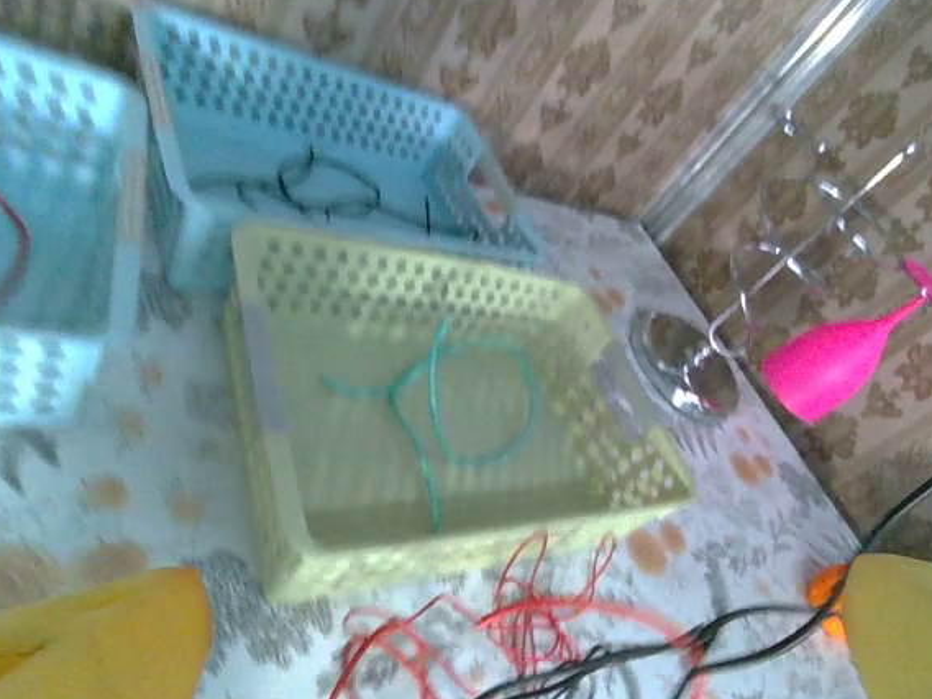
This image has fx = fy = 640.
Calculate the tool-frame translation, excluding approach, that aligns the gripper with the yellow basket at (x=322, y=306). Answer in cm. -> 13.5 centimeters left, 8.7 centimeters down
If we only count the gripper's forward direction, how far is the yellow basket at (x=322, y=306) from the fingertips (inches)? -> 13.5 inches
